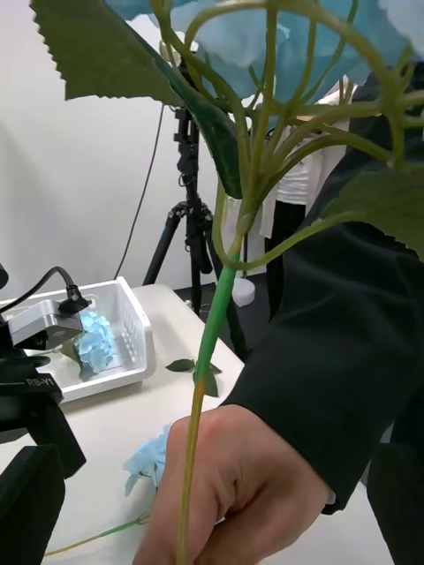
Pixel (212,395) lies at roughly 64.0 centimetres from the camera.
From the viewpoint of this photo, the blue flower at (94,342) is 68.0 centimetres away.
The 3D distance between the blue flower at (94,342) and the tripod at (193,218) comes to 56.0 centimetres.
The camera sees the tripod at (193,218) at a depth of 110.4 centimetres.
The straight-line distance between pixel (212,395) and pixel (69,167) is 155.8 centimetres.
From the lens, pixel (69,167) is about 176.8 centimetres away.
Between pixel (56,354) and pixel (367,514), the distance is 62.2 centimetres.
